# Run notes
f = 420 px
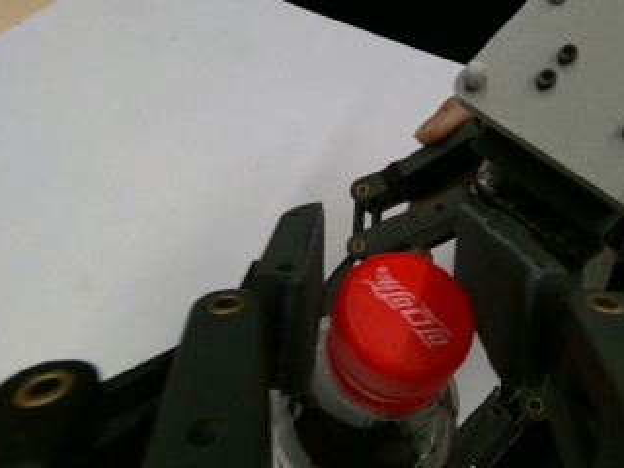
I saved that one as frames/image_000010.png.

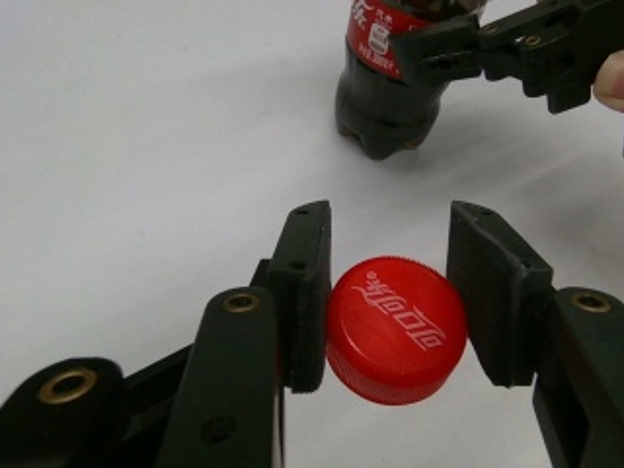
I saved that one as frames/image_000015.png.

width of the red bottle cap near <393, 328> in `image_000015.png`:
2.7 centimetres
